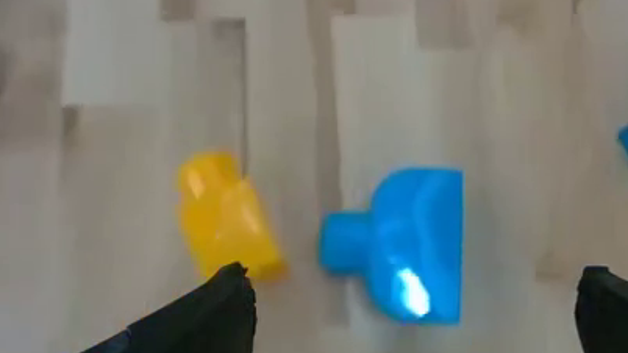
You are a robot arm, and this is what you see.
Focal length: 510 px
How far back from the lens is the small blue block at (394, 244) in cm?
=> 20.6 centimeters
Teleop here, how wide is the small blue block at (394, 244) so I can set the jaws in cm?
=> 5.8 centimeters
